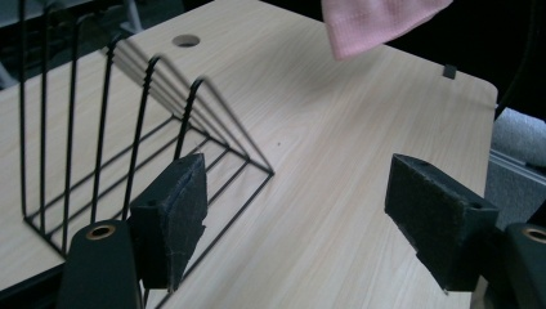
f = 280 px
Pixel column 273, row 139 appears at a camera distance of 362 mm.
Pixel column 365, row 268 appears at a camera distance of 263 mm.
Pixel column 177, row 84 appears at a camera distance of 421 mm.
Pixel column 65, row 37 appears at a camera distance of 1611 mm.
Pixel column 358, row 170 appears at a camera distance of 340 mm.
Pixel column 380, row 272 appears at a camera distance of 262 mm.
